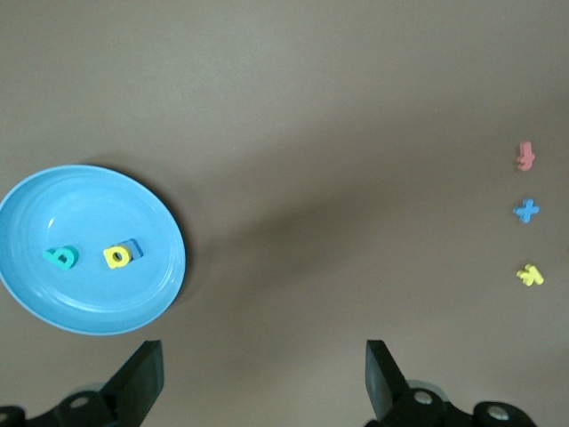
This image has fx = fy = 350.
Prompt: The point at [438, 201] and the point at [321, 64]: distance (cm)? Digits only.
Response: 21.1

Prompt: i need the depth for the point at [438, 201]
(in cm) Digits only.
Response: 41.4

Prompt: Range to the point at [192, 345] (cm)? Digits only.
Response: 43.9

